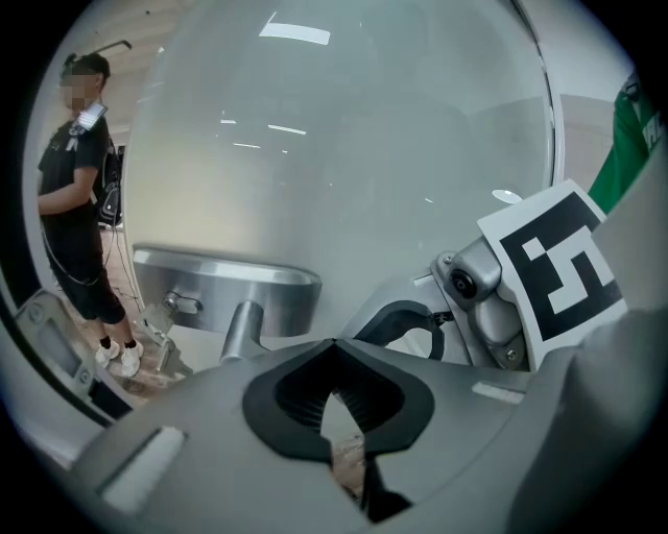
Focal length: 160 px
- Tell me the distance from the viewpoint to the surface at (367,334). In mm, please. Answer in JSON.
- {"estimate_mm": 114}
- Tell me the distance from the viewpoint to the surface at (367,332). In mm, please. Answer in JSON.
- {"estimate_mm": 113}
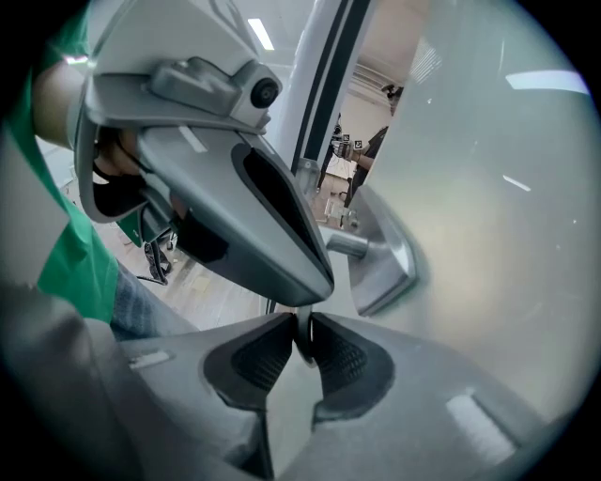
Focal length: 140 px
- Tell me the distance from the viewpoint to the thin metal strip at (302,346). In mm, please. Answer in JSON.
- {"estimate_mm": 75}
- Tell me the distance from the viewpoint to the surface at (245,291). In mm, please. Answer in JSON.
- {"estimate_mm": 1082}
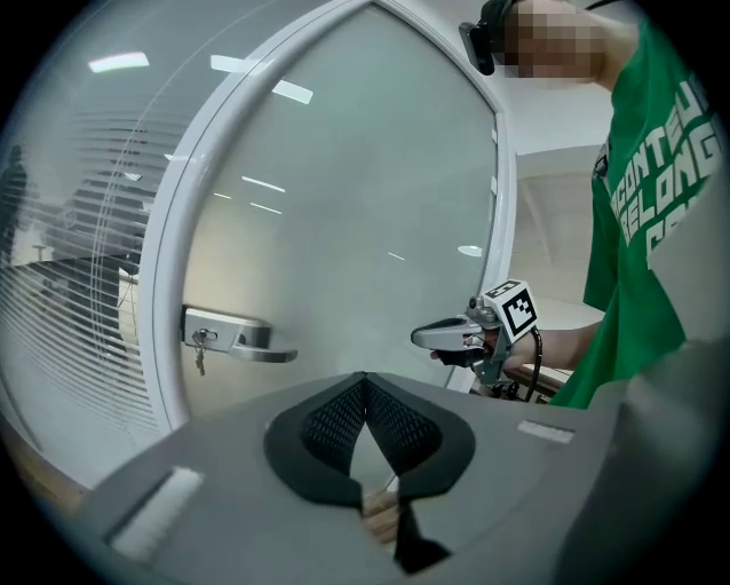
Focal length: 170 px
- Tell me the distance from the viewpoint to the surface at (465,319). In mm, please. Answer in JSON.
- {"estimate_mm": 272}
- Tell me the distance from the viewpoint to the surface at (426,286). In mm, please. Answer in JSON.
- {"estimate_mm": 486}
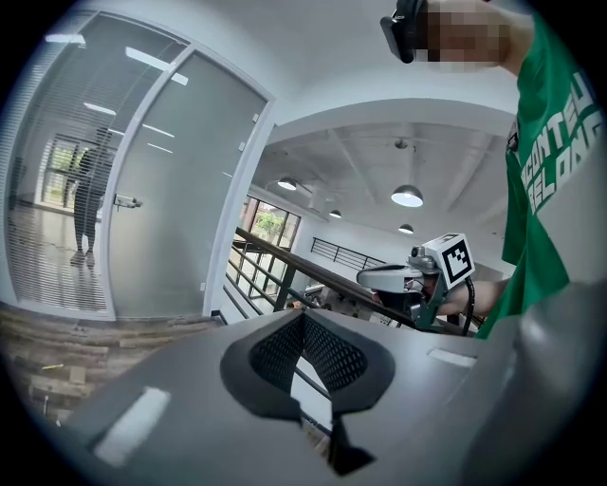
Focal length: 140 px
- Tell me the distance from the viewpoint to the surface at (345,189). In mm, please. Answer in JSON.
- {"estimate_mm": 5355}
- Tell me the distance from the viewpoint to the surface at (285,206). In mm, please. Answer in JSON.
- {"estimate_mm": 5825}
